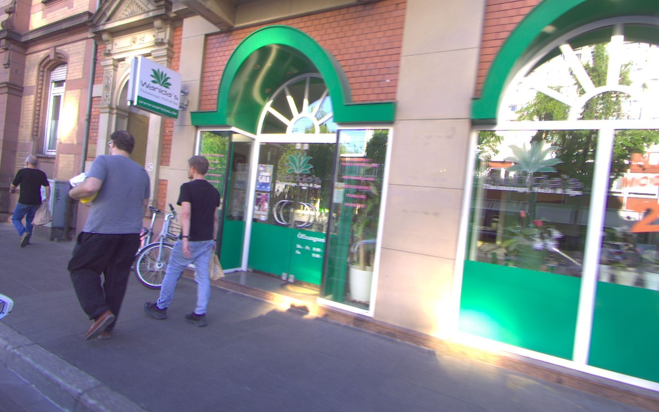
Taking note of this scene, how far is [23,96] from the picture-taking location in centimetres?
905

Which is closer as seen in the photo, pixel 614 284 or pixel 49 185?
pixel 614 284

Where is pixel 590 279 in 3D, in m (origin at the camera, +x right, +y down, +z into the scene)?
(2.44, 0.58, 3.19)

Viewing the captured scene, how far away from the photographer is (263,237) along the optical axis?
5663 millimetres

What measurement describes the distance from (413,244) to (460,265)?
556 millimetres

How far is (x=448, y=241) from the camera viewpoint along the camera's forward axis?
3.66 meters

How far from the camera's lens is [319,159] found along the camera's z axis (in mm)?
10415

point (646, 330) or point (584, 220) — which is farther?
point (584, 220)

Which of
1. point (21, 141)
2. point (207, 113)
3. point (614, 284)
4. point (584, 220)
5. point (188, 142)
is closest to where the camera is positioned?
point (614, 284)

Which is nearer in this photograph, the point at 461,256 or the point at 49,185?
the point at 461,256

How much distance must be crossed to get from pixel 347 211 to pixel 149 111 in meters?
3.40

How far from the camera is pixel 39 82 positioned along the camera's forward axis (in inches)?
346

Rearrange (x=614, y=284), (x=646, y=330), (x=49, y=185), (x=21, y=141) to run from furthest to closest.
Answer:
(x=21, y=141)
(x=49, y=185)
(x=614, y=284)
(x=646, y=330)

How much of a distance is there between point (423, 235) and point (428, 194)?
440 mm

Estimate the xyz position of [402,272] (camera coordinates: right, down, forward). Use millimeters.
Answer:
(817, 626, 3847)

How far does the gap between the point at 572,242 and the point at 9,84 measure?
15540mm

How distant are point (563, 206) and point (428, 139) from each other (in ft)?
21.8

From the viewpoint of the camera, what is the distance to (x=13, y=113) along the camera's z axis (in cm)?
901

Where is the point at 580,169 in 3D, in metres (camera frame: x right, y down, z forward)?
(6.10, -1.07, 8.29)

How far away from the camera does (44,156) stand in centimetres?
848

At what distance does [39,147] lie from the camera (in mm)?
8794

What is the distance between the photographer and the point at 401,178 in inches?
153

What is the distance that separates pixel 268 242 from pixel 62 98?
23.9ft
